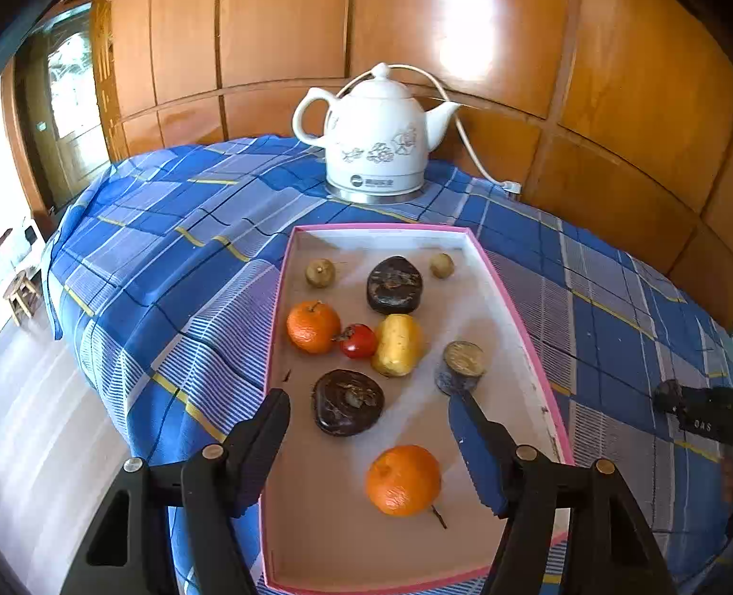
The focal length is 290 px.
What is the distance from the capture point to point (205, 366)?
0.18 meters

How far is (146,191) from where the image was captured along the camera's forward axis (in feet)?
1.52

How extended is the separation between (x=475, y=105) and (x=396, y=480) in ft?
1.78

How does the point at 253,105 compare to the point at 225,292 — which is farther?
the point at 253,105

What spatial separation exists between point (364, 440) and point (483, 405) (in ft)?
0.29

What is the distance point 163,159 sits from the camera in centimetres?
56.2

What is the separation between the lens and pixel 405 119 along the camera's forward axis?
0.32 meters

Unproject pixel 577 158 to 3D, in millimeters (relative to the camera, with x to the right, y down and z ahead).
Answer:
(368, -252, 372)

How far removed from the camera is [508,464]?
2.59 inches

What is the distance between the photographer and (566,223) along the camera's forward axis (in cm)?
42.2

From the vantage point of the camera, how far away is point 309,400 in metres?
0.19

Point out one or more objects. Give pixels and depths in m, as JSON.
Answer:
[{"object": "tray", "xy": [497, 333], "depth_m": 0.234}]

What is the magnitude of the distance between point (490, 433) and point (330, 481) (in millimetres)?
115

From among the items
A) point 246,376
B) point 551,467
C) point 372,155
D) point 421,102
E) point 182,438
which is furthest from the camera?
point 421,102

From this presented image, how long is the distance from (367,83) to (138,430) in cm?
45.6

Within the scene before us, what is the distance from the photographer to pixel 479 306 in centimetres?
25.6

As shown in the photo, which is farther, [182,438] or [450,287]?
[450,287]

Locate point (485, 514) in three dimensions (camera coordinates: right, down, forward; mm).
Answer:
(75, 134, 133)
